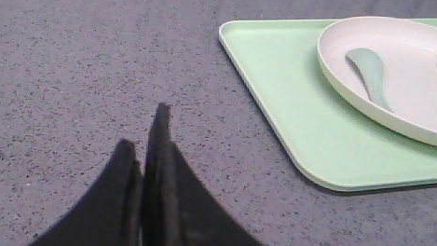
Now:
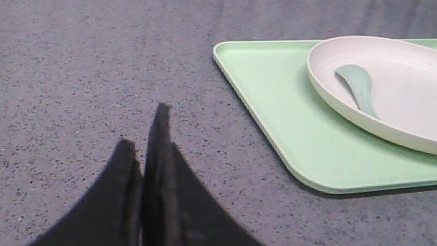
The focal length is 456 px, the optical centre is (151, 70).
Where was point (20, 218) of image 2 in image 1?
[15, 216]
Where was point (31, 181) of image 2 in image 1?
[27, 175]
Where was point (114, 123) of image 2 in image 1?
[114, 111]
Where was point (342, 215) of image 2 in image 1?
[348, 214]
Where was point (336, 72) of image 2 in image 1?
[347, 56]
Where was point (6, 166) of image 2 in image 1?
[1, 158]
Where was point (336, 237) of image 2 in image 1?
[342, 238]
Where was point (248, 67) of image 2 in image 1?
[254, 49]
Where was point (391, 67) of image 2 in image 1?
[404, 49]
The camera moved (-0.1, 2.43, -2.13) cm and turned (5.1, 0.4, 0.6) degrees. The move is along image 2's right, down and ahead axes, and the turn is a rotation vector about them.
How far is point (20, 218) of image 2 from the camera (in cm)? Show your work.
In image 1: (15, 216)
Lens distortion: small
Without the rotation = (15, 216) rotated by (-5.1, -0.4, -0.6) degrees = (9, 264)
Disparity in y = 264 - 218 = 46 px
Pixels from centre = 264 - 70 = 194 px
Depth = (focal length × move down - pixels from centre × move ahead) / disparity = (456 × 2.43 - 194 × (-2.13)) / 46 = (1108.08 - (-413.22)) / 46 = 1521.3 / 46 = 33.1 cm
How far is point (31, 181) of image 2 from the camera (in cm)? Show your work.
In image 1: (27, 175)
Lens distortion: small
Without the rotation = (27, 175) rotated by (-5.1, -0.4, -0.6) degrees = (22, 220)
Disparity in y = 220 - 181 = 39 px
Pixels from centre = 220 - 70 = 150 px
Depth = (focal length × move down - pixels from centre × move ahead) / disparity = (456 × 2.43 - 150 × (-2.13)) / 39 = (1108.08 - (-319.5)) / 39 = 1427.58 / 39 = 36.6 cm
